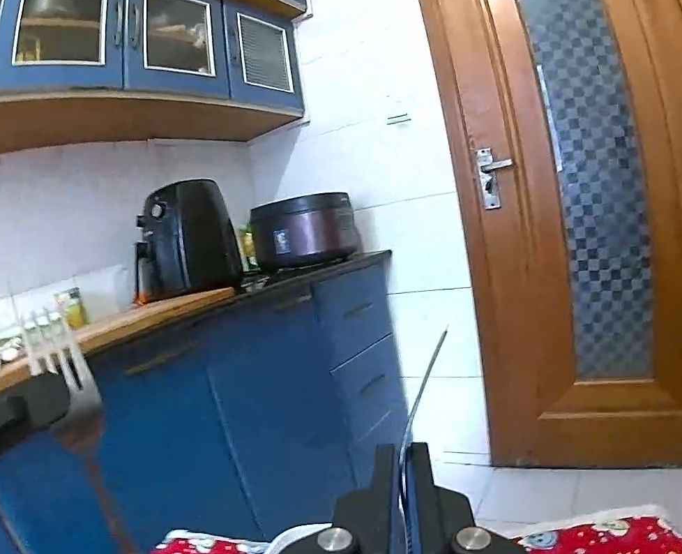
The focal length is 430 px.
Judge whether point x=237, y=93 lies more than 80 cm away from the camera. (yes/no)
Yes.
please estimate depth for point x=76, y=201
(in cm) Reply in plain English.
Looking through the camera, point x=76, y=201 is about 104.0 cm away.
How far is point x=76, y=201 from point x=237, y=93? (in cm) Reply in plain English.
A straight line from point x=76, y=201 to point x=237, y=93 would be 55.7 cm long.
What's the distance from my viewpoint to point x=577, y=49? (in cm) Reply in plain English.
From the viewpoint of this photo, point x=577, y=49 is 97.2 cm away.
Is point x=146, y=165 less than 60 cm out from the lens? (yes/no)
No.
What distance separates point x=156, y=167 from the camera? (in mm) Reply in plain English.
From the lens, point x=156, y=167 is about 1281 mm away.
